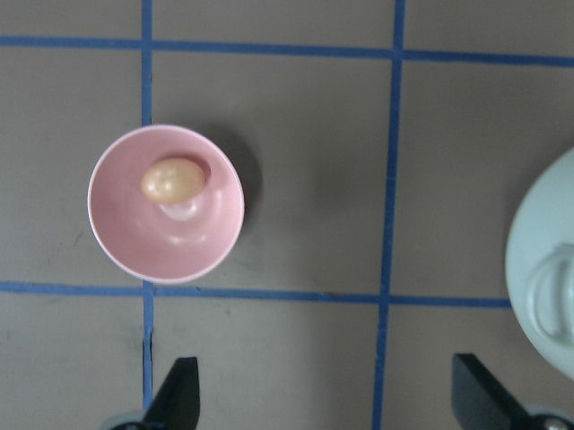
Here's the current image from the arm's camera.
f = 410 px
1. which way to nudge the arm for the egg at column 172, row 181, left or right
Left.
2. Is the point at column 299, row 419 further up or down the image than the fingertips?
Down.
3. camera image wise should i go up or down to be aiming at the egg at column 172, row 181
Up.
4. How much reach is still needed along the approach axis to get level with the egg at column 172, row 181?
About 226 millimetres.
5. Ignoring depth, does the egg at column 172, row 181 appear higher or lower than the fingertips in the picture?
Higher.
